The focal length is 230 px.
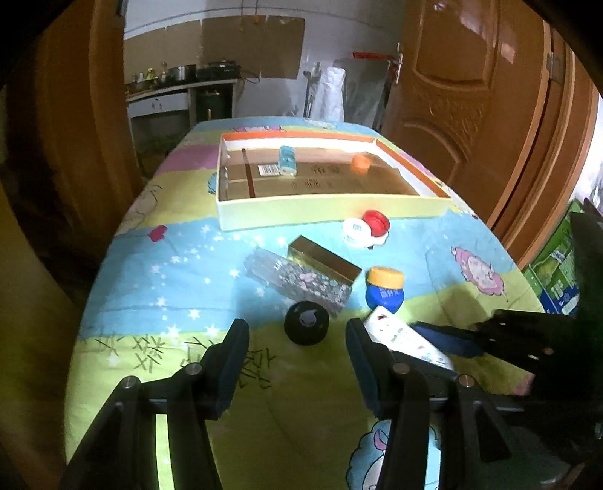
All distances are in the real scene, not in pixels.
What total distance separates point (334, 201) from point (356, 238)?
0.137 feet

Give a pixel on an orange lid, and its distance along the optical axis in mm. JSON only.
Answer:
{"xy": [386, 277], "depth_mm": 167}

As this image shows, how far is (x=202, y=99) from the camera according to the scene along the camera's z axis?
128.2cm

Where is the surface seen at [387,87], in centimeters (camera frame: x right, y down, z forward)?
(48.1, -95.2, 91.2)

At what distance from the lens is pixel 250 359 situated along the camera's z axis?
0.442 feet

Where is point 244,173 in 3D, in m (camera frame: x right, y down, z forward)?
(-0.072, -0.118, 0.283)

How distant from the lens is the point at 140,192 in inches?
10.01

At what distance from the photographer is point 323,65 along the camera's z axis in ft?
5.04

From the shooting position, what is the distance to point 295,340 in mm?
145

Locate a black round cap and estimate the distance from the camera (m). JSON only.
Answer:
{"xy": [306, 322], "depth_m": 0.146}

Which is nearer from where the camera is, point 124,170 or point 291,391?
point 291,391

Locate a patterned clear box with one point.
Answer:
[297,281]

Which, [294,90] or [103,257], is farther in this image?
[294,90]

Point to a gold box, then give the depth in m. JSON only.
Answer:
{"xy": [323, 259], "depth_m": 0.180}

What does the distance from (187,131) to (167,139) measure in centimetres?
19.4

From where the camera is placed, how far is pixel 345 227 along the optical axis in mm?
218

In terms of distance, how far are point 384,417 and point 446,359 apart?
0.10 m

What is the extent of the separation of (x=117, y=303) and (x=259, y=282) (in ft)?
0.40

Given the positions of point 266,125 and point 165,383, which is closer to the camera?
point 165,383

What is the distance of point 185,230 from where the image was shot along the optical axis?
20.7 cm

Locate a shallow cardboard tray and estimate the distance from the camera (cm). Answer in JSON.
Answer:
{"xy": [332, 212], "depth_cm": 22.9}

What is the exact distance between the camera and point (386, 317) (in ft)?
0.49

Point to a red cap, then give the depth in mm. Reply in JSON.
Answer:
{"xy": [377, 224], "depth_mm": 232}
